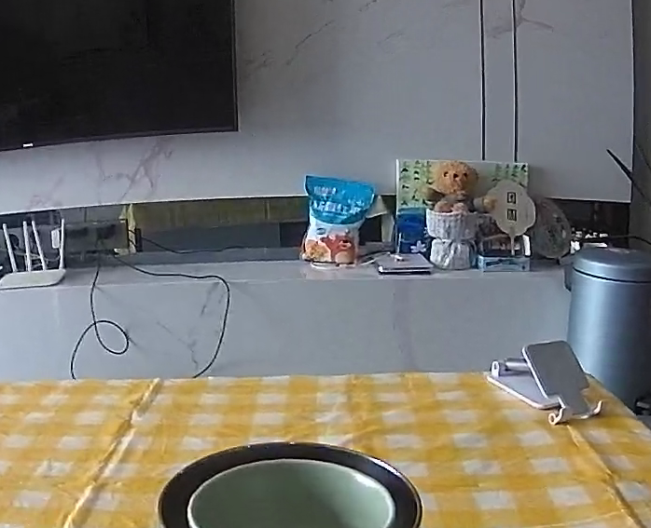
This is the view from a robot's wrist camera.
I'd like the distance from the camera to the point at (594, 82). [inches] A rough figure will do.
Roughly 79 in
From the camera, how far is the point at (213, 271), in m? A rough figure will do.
Roughly 1.90 m
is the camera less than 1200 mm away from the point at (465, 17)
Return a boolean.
False
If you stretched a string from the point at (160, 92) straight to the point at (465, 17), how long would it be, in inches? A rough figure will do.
Roughly 36 in
